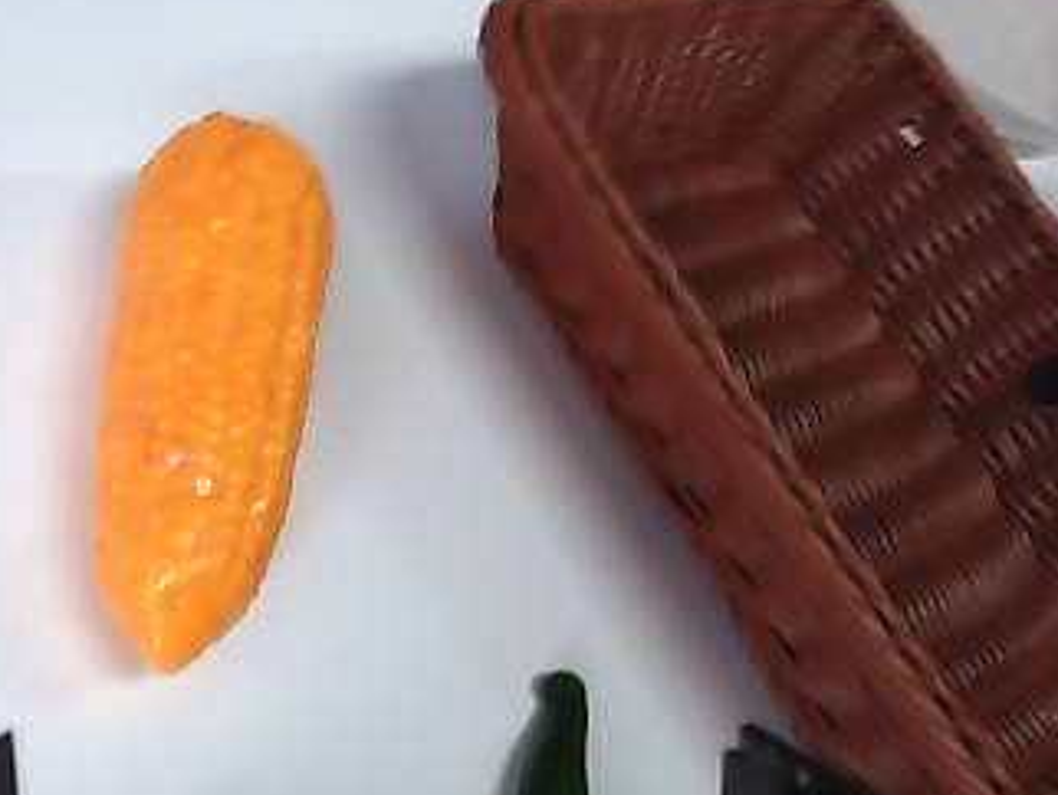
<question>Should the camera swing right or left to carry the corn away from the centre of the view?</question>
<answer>right</answer>
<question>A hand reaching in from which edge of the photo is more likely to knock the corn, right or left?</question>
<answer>left</answer>
